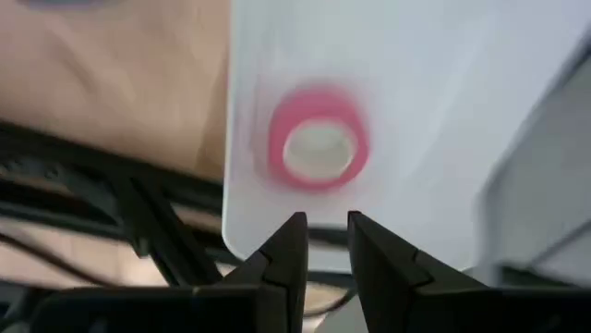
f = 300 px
Query: left or right for the white bin located at 443,102
Result: Right
Query: How far are you from the red tape roll located at 318,140? Measure from the fingertips. Give it in m. Round it.
Result: Approximately 0.11 m
Query: The white bin located at 443,102: does the gripper go up or down in its camera picture to point straight at it?
Result: Up
Query: How far is the white bin located at 443,102 from where the picture was taken (m)? Round it.
Result: Approximately 0.20 m
